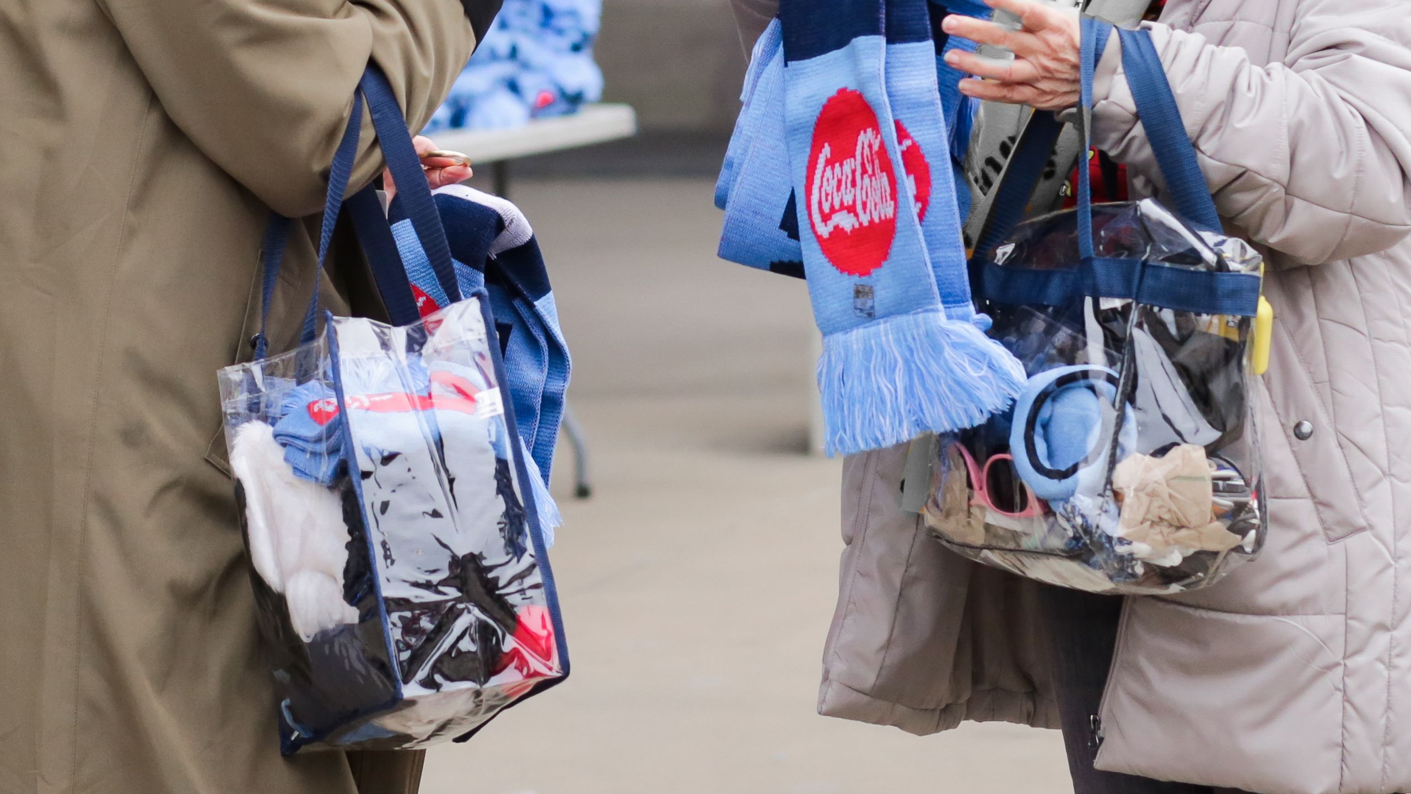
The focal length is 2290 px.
[request] how long is the thing, the transparent bag containing items at pixel (388, 510)
[reply] 2.1 ft.
[request] Tell me if the transparent bag containing items at pixel (388, 510) would slide into a 2 ft opening without touching the sides.
[reply] Yes.
